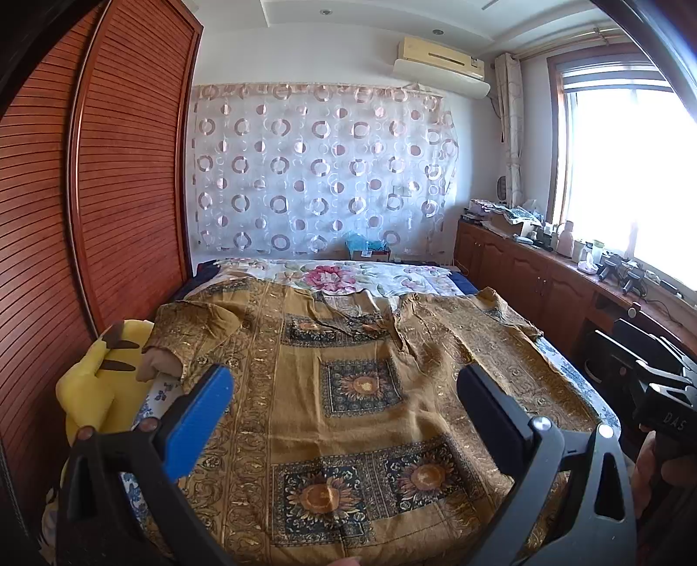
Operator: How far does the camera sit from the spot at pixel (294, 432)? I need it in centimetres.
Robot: 24.9 centimetres
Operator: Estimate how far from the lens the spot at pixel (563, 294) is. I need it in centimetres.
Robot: 113.6 centimetres
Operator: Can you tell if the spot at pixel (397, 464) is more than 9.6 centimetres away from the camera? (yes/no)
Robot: Yes
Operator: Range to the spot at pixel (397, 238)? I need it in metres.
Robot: 2.254 metres
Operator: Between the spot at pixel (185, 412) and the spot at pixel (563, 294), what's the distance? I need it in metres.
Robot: 1.661 metres
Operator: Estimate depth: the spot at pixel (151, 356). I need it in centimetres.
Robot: 29.4 centimetres
